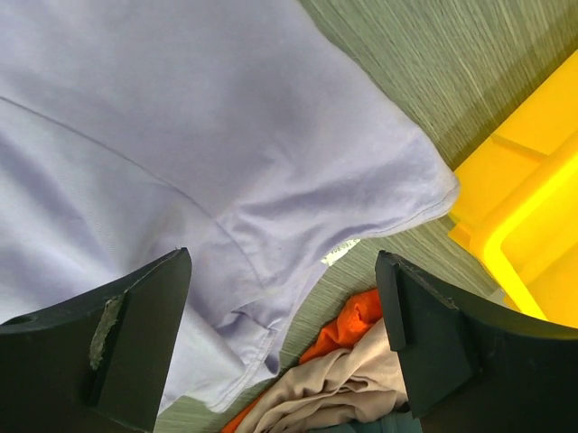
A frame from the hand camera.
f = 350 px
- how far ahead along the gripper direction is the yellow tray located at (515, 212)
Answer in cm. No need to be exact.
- The yellow tray located at (515, 212) is 4 cm ahead.
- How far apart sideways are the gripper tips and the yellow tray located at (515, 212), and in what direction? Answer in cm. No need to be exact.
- From here, 12 cm right.
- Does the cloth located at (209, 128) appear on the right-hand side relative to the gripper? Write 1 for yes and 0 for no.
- 0
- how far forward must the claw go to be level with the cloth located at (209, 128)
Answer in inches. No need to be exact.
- About 2 in.
